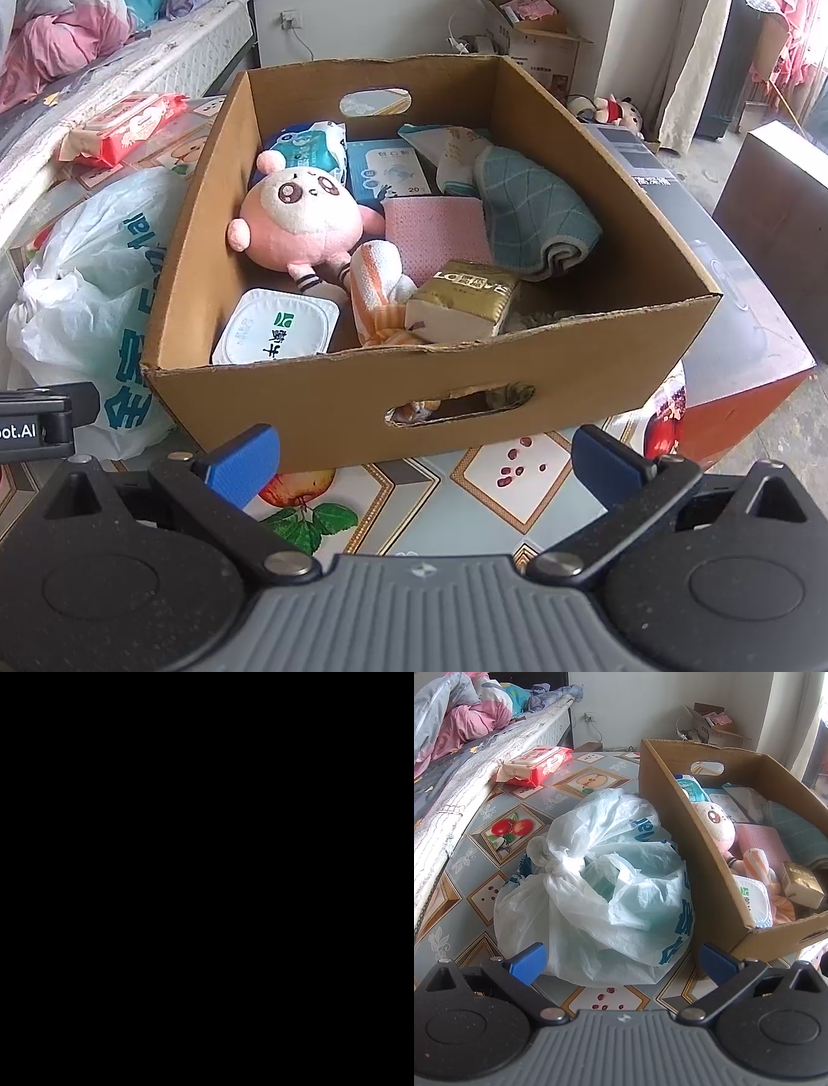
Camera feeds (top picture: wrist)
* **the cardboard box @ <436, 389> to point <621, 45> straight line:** 169cm
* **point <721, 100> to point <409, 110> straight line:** 182cm
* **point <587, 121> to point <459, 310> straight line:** 146cm
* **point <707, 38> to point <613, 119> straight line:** 51cm
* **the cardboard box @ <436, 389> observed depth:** 23cm
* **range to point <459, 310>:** 26cm
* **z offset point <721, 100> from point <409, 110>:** 99cm
